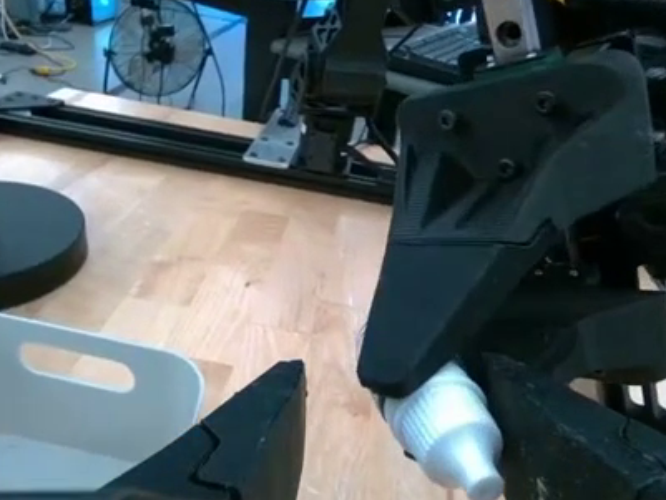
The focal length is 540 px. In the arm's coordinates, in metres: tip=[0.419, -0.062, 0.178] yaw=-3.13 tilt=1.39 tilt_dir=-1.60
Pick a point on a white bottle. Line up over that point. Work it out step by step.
White bottle: pixel (445, 432)
Spot straight below the gripper: (387, 370)
Error right in the image ≈ 0.008 m
Error up in the image ≈ -0.018 m
Image right, in the arm's axes = (cos(yaw), sin(yaw)) = (cos(-3.13), sin(-3.13)) = (-1.000, -0.012)
Image up, in the arm's axes = (-sin(yaw), cos(yaw)) = (0.012, -1.000)
Move = error right · image right + error up · image up = 0.008 · (-1.000, -0.012) + (-0.018) · (0.012, -1.000) = (-0.008, 0.018) m
New position = tip + move = (0.419, -0.062) + (-0.008, 0.018) = (0.411, -0.044) m
Length of the move = √((-0.008)² + 0.018²) = 0.01970 m
Already lined up (within 0.02 m)? 0.01970 < 0.02, so yes
